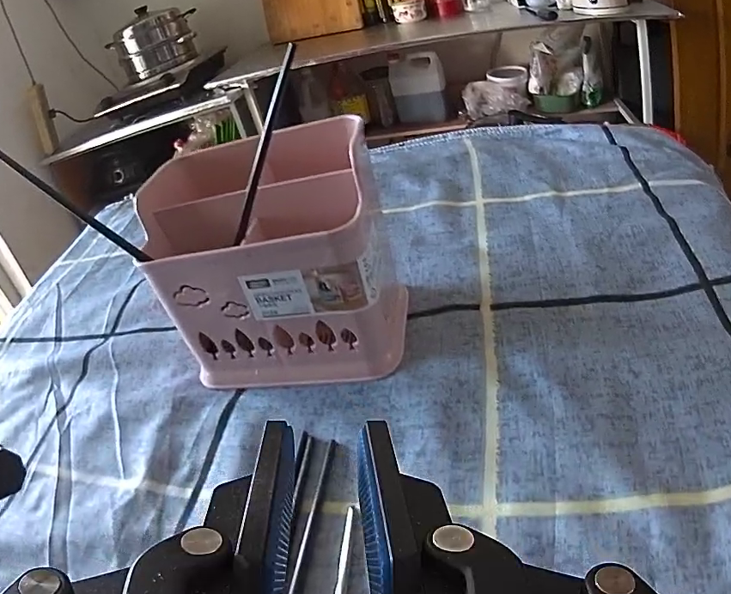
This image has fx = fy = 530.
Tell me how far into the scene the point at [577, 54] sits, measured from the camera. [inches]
That's 53.4 inches.

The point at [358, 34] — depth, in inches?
Approximately 55.0 inches.

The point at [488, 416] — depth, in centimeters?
28.6 centimeters or so.

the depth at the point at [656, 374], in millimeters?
Estimated at 273 millimeters.

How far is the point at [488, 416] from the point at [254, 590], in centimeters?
Somewhere around 23.4 centimeters.

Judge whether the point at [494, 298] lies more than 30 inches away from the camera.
Nope

